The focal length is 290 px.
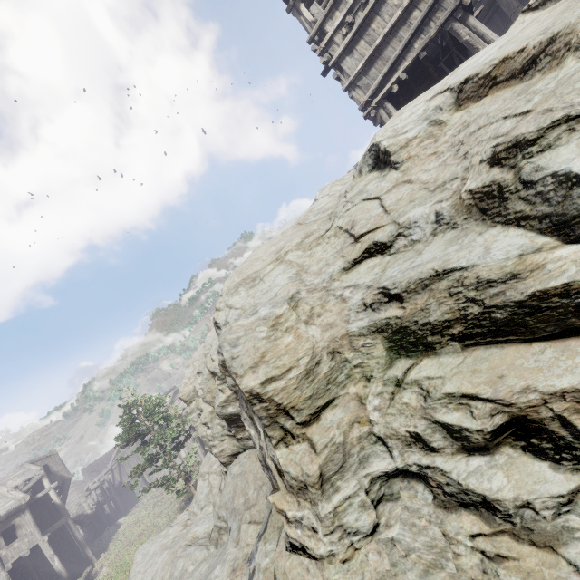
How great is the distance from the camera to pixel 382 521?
255 centimetres

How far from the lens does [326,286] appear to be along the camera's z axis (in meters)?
3.41

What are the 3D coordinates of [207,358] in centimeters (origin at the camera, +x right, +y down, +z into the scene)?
(-245, 204, 865)

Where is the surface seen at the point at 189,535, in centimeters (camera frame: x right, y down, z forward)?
(-313, 765, 905)

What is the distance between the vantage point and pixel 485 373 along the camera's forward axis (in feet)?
7.39

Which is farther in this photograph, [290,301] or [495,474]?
[290,301]

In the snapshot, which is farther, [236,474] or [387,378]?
[236,474]

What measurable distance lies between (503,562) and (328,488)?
1.29 metres

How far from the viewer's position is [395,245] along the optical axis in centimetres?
299

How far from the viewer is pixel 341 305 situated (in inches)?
125

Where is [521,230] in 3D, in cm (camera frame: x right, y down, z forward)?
(181, -46, 227)

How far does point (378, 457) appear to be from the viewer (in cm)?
264

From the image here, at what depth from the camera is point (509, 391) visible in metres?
2.07

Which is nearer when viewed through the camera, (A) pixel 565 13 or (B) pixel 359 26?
(A) pixel 565 13

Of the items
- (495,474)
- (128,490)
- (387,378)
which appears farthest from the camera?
(128,490)

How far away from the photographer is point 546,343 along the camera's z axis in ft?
7.16

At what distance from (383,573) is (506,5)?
18.5m

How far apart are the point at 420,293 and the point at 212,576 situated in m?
7.16

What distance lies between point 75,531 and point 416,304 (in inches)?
1338

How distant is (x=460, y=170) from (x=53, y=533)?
36950 millimetres

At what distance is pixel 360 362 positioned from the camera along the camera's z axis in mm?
2951

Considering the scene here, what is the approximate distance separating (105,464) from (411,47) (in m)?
89.4

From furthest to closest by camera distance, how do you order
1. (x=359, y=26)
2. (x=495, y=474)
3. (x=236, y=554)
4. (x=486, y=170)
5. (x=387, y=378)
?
(x=359, y=26), (x=236, y=554), (x=387, y=378), (x=486, y=170), (x=495, y=474)
